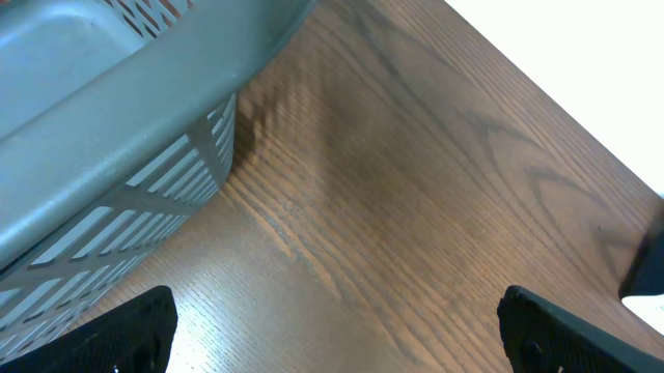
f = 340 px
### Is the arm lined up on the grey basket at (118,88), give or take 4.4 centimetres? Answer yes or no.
No

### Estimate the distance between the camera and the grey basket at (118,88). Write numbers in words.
Eight centimetres

